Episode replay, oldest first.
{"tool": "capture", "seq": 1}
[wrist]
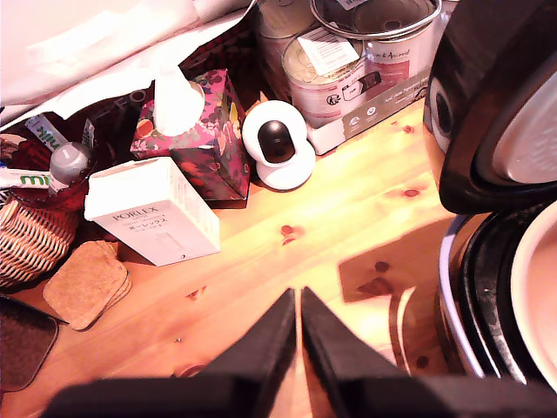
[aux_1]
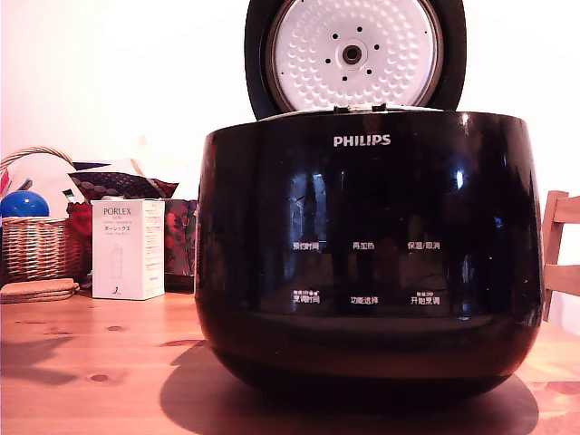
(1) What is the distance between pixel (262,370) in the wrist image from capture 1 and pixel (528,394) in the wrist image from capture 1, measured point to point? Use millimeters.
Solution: 48
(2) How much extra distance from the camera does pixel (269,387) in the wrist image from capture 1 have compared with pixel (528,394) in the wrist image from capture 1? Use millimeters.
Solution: 28
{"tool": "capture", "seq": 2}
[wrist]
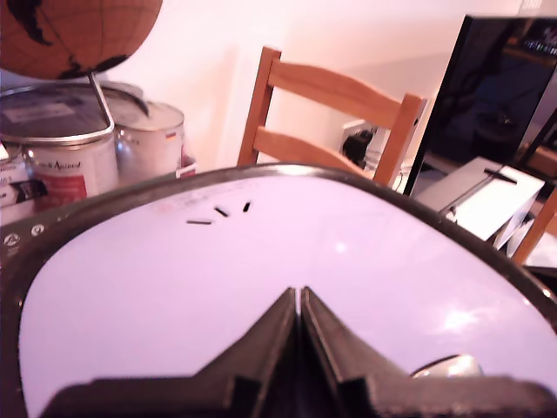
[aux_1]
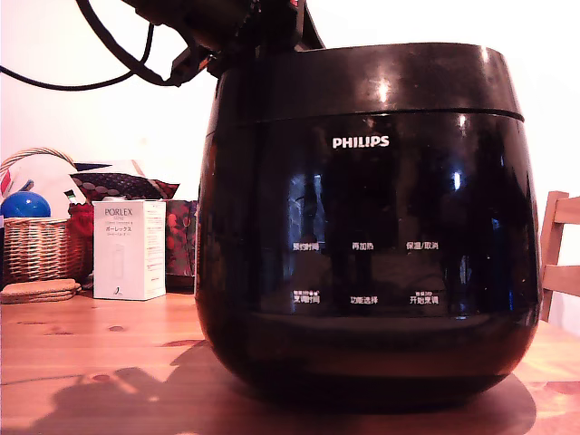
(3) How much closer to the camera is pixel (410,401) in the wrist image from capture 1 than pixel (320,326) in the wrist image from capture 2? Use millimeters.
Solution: 48
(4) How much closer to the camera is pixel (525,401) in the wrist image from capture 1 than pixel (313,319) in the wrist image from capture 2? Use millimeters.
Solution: 54
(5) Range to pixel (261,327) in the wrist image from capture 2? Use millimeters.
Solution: 101
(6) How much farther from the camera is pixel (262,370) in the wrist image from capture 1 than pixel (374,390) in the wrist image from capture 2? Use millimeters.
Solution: 27
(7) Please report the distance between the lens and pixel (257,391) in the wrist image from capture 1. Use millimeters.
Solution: 71
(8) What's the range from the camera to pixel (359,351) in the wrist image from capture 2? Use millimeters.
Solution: 88
